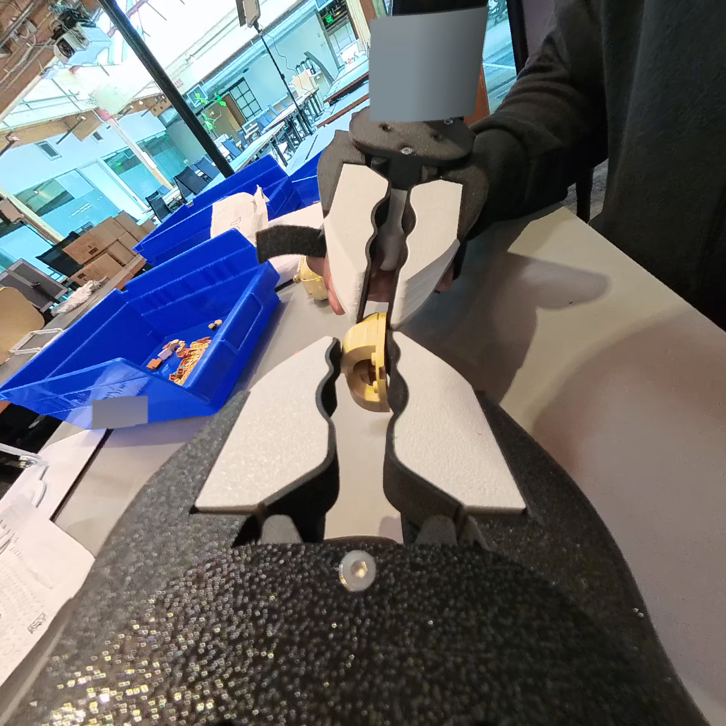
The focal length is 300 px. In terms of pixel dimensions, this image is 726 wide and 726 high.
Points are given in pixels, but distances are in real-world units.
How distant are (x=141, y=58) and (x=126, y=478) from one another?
4.661ft

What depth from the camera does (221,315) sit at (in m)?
0.472

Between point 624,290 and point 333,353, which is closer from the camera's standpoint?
point 333,353

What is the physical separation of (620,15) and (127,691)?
36.0cm

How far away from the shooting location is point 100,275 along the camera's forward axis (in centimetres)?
209.2

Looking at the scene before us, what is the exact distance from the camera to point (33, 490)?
1.220 feet

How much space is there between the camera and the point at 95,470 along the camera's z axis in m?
0.353

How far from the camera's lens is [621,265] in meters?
0.207

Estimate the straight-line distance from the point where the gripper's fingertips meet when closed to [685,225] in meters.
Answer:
0.193

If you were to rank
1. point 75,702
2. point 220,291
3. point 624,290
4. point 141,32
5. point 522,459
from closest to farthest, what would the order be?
point 75,702 < point 522,459 < point 624,290 < point 220,291 < point 141,32

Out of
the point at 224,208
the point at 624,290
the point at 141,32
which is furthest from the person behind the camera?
the point at 141,32

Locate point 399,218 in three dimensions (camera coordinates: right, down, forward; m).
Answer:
(0.023, -0.091, 0.193)

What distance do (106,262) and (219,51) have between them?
495.9 centimetres

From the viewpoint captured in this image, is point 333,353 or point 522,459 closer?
point 522,459

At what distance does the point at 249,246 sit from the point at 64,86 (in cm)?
741.3

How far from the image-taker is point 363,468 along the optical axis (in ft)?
0.649

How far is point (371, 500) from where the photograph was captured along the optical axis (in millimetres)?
182

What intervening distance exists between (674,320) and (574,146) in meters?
0.206

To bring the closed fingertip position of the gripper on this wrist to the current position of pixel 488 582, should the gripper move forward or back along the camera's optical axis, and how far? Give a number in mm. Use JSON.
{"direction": "back", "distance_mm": 95}

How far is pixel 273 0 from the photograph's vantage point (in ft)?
14.645

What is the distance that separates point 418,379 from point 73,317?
2.247 m

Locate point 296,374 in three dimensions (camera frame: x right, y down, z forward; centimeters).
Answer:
(-2.2, 0.4, 10.0)

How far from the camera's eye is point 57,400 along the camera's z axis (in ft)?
1.100

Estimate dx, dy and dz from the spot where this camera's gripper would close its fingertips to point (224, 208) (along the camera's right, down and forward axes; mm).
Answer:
(-223, -240, 351)

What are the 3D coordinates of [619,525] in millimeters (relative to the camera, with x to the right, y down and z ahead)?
(107, 68, 127)

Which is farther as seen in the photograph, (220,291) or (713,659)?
(220,291)

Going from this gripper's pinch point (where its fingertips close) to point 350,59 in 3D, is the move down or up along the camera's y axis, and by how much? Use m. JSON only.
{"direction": "up", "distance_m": 4.730}
